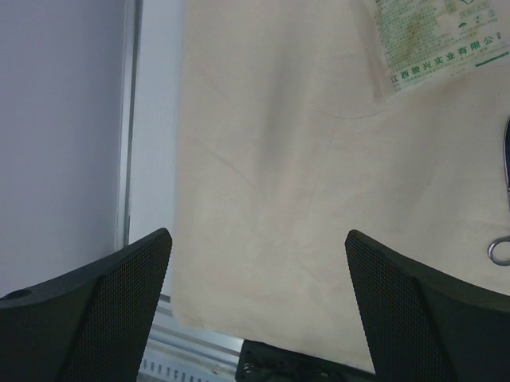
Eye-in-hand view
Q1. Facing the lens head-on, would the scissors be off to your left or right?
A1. left

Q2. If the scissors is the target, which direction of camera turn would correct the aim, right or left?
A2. right

